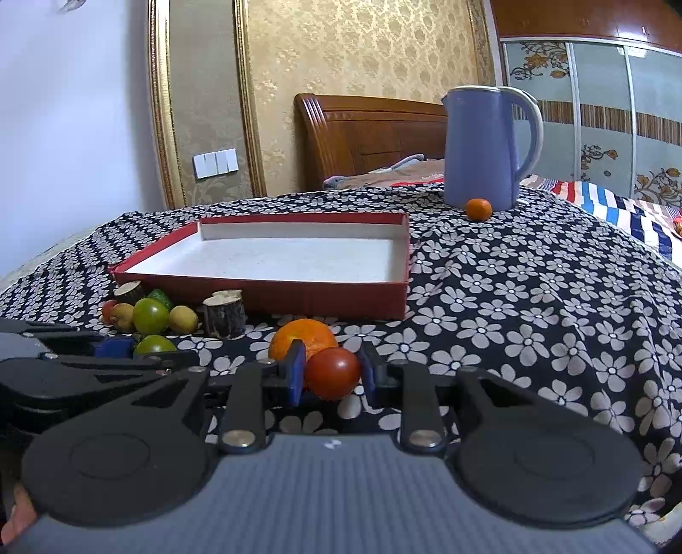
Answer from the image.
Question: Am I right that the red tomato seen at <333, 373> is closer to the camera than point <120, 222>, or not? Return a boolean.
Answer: true

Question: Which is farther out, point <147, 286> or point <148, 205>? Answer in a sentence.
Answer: Point <148, 205> is the farther one.

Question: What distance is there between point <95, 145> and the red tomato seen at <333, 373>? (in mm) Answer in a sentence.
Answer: The distance is about 1242 millimetres.

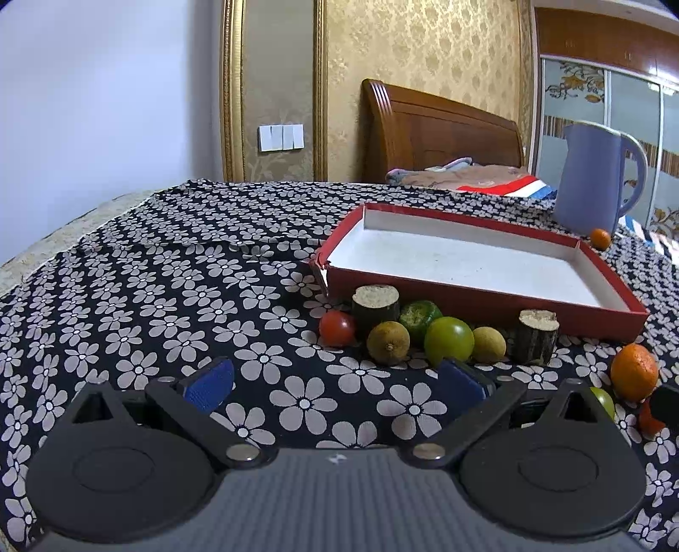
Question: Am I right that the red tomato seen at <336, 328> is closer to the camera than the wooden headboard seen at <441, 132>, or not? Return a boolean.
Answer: true

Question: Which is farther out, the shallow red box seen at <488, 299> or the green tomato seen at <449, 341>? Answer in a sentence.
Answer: The shallow red box is the farther one.

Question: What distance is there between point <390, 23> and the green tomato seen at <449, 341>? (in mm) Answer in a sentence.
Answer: The distance is about 1590 millimetres.

